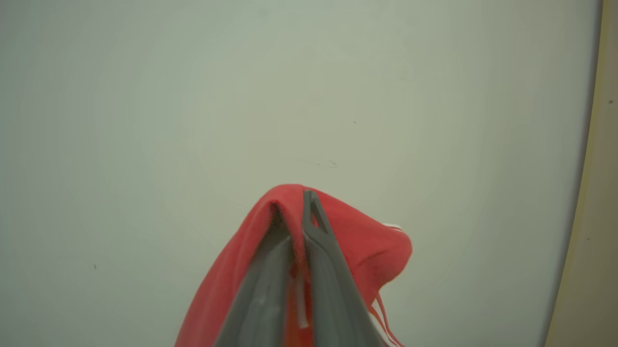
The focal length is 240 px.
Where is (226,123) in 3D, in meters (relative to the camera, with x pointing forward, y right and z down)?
(0.431, -0.152, -0.128)

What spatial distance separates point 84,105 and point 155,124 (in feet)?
0.394

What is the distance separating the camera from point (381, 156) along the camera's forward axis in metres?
0.510

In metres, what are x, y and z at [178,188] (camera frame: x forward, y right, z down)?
(0.419, -0.235, -0.006)

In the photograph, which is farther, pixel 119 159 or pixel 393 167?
pixel 393 167

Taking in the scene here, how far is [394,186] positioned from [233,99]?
380 millimetres

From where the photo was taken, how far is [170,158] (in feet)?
1.346

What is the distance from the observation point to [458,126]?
517 mm

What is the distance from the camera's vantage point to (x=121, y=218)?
1.343ft

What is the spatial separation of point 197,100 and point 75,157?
230 millimetres

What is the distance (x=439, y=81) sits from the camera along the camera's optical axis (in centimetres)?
50.9

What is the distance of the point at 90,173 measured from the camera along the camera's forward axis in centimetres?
38.8

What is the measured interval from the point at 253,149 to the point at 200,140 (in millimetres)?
95

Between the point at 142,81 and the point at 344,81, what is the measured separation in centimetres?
38.2

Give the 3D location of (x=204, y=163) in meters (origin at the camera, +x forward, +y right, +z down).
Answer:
(0.426, -0.189, -0.053)

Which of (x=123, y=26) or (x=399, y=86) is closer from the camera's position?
(x=123, y=26)

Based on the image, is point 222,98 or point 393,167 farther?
point 393,167

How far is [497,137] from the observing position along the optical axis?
546 millimetres

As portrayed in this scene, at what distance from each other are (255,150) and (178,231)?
0.210m

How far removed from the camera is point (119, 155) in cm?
39.4

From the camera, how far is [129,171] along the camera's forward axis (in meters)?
0.399
